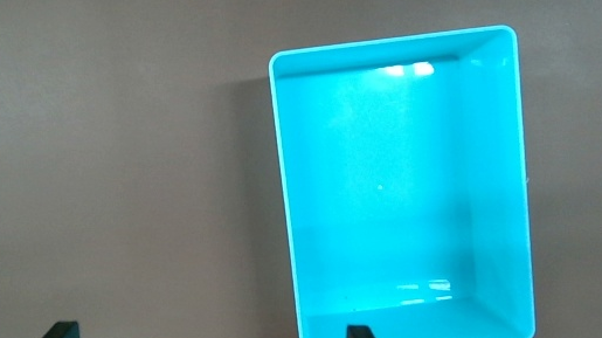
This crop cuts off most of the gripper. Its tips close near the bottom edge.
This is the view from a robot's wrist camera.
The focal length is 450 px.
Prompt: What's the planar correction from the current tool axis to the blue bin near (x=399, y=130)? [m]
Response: 0.194 to the right, then 0.063 up

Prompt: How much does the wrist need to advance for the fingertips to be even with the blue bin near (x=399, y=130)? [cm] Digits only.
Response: 37.8

